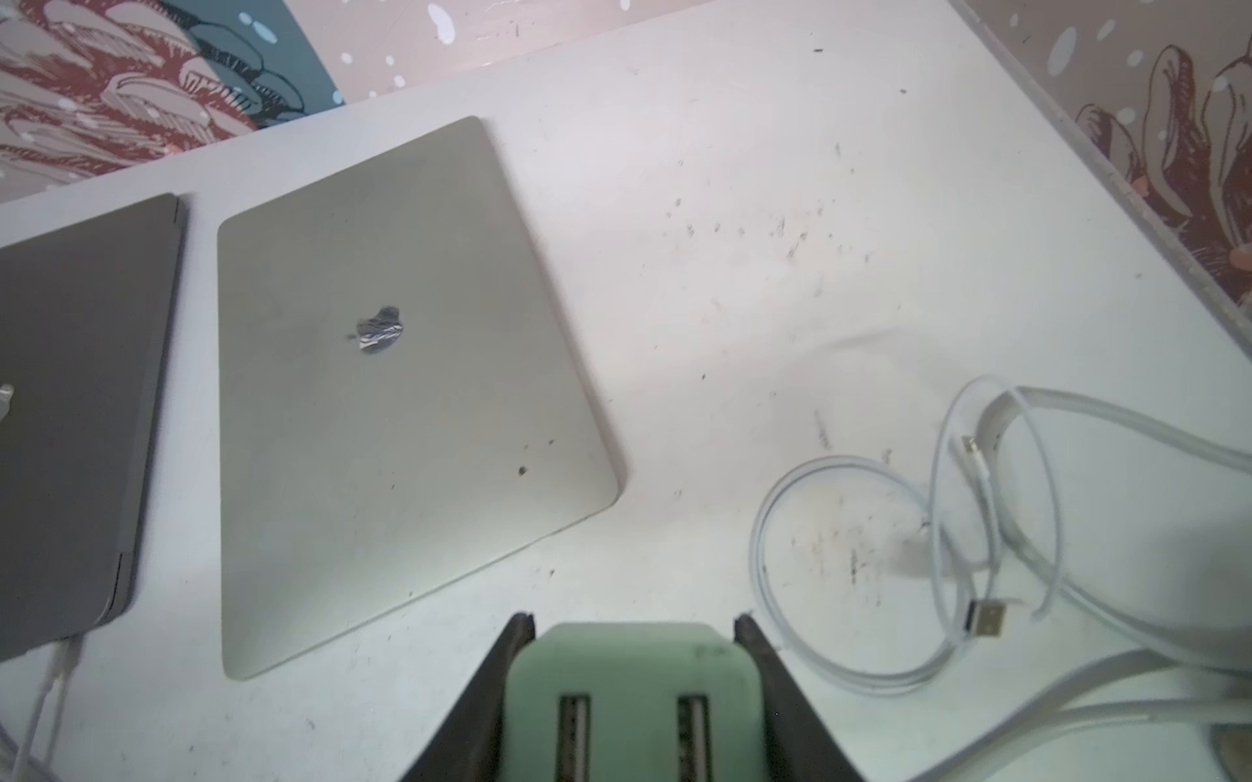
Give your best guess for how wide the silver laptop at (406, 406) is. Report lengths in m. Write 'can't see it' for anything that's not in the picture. About 0.219m, judging by the image.
